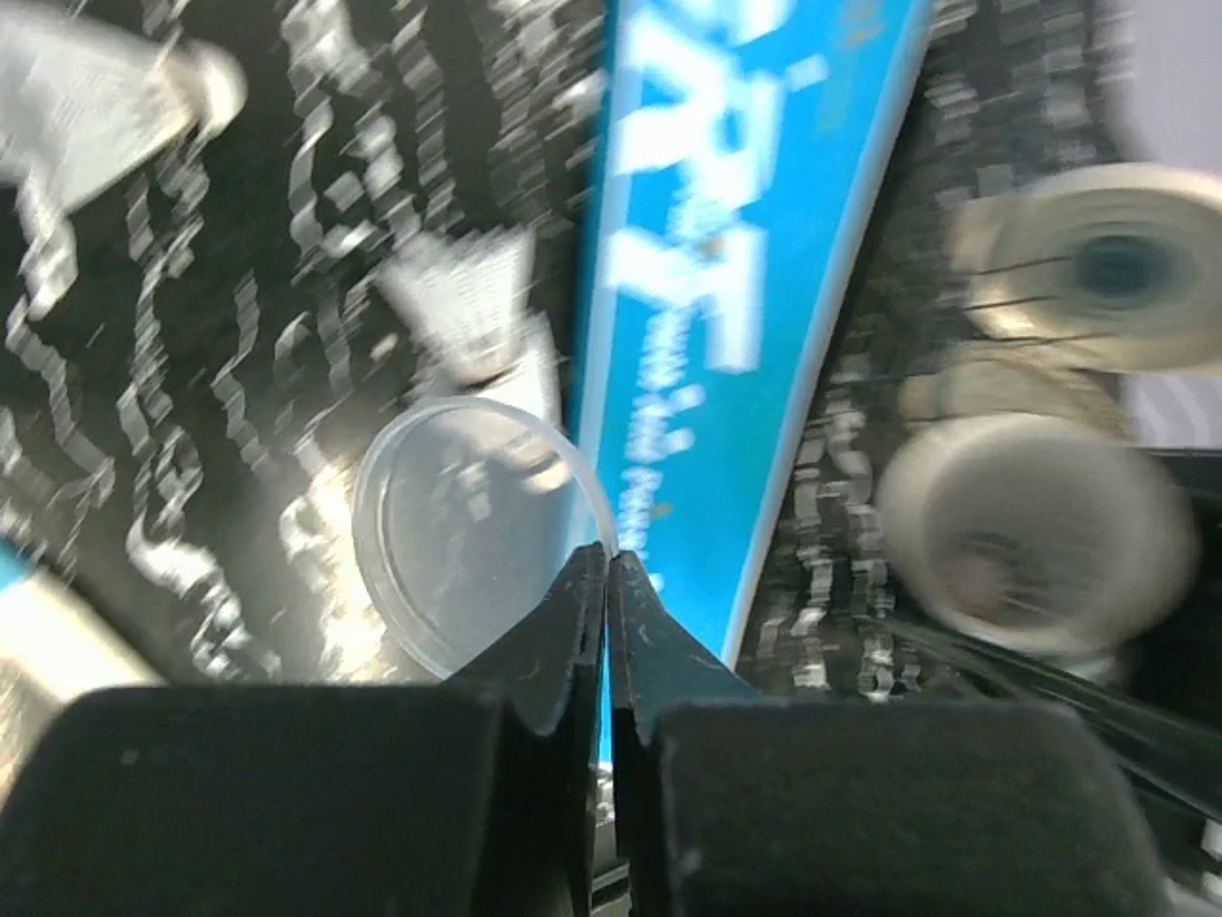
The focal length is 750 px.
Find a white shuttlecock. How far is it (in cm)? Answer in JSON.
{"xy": [461, 291], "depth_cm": 30.4}
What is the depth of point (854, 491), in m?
0.50
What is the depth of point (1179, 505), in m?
0.23
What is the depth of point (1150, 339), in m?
0.49
